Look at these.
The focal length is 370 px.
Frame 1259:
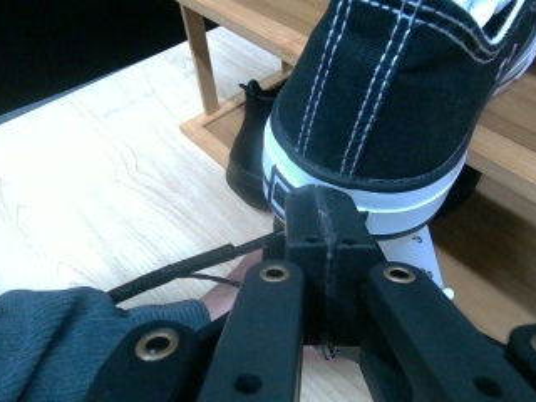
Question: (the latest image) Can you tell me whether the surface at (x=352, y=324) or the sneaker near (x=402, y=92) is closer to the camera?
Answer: The surface at (x=352, y=324)

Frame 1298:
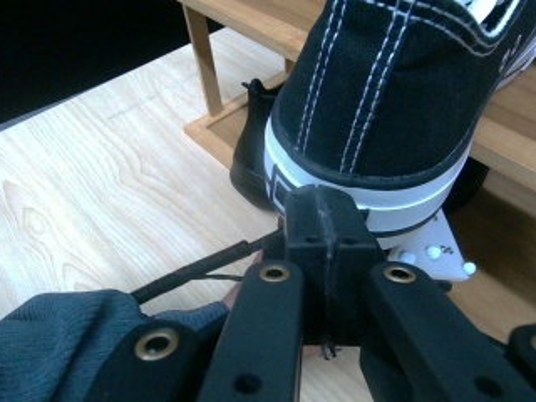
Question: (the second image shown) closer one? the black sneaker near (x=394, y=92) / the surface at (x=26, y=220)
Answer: The black sneaker near (x=394, y=92)

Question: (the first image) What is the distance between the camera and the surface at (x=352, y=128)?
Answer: Approximately 130 mm

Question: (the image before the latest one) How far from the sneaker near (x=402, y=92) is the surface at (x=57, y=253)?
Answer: Approximately 361 mm

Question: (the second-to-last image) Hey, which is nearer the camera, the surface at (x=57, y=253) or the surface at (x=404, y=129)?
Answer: The surface at (x=404, y=129)

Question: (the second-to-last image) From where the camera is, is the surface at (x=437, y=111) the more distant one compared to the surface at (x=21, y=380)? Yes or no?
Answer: No

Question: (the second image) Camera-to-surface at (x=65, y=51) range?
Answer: Approximately 851 mm

